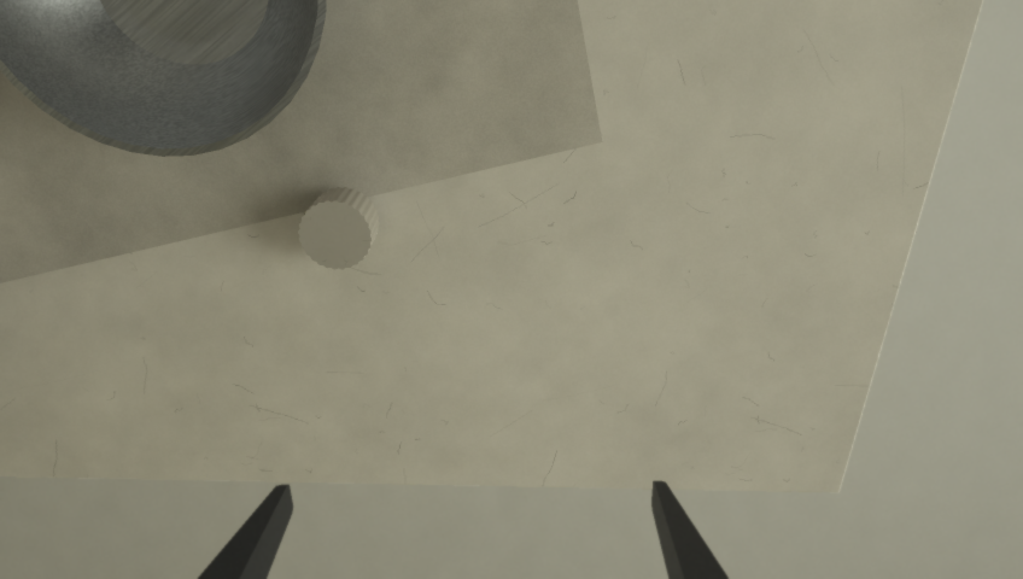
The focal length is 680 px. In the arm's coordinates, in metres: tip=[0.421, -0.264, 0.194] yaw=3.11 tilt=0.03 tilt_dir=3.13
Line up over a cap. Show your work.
Cap: pixel (339, 228)
Where the gripper would land: (483, 202)
Offset right in the picture ≈ -0.062 m
Offset up in the picture ≈ -0.003 m
Picture right, in the arm's axes = (cos(yaw), sin(yaw)) = (cos(3.11), sin(3.11)) = (-1.000, 0.032)
Picture up, in the arm's axes = (-sin(yaw), cos(yaw)) = (-0.032, -1.000)
Move = offset right × picture right + offset up × picture up = -0.062 × (-1.000, 0.032) + (-0.003) × (-0.032, -1.000) = (0.062, 0.001) m
New position = tip + move = (0.421, -0.264) + (0.062, 0.001) = (0.483, -0.263) m
Length of the move = √(0.062² + 0.001²) = 0.062 m
Already lined up (within 0.02 m)? 0.062 ≥ 0.02, so no
